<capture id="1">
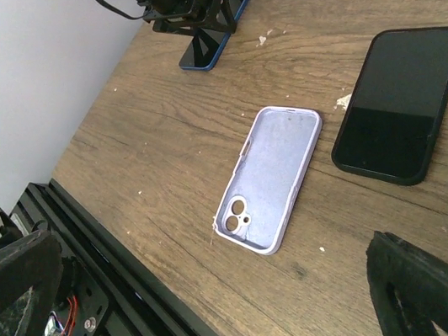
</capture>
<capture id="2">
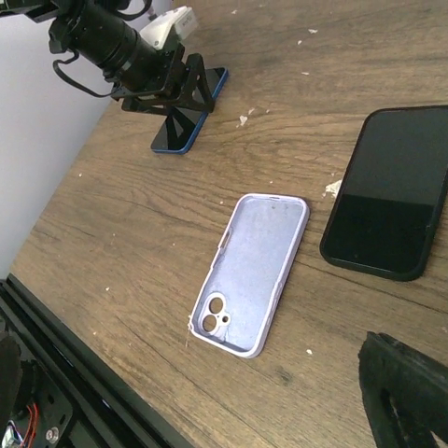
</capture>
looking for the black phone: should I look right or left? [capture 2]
right
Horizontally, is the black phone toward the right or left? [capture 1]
right
